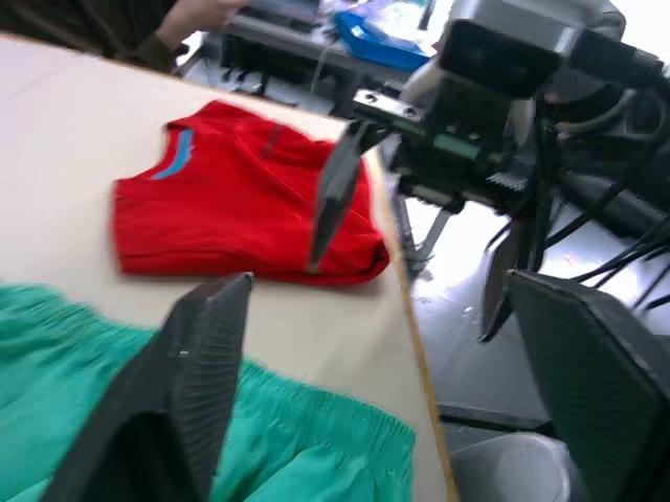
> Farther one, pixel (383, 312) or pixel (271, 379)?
pixel (383, 312)
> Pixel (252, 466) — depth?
about 18.1 cm
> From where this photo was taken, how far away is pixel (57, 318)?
about 21.4 cm
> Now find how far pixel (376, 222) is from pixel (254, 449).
about 25.2 cm
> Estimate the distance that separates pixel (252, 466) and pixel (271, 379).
about 4.9 cm
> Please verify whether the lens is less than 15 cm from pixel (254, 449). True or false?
false
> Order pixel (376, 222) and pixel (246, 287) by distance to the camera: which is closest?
pixel (246, 287)
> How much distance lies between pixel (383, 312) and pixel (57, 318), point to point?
about 19.9 cm
